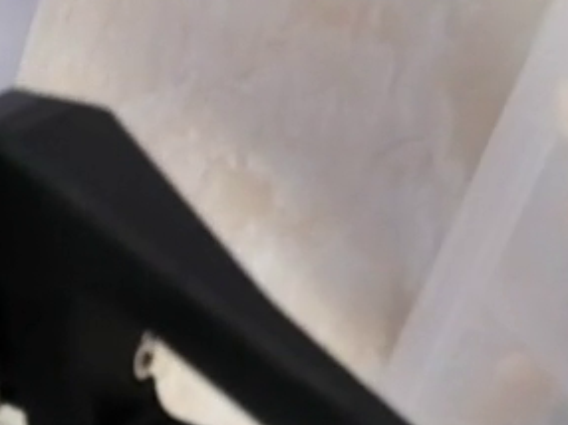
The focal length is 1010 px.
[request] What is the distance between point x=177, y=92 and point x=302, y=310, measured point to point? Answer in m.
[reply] 0.140 m
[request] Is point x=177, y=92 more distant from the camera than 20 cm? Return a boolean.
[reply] True
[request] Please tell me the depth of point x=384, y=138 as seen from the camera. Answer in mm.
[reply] 214 mm
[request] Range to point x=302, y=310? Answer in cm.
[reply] 22.9 cm
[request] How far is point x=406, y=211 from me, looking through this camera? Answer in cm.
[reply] 19.9 cm
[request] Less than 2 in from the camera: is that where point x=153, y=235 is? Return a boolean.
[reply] False
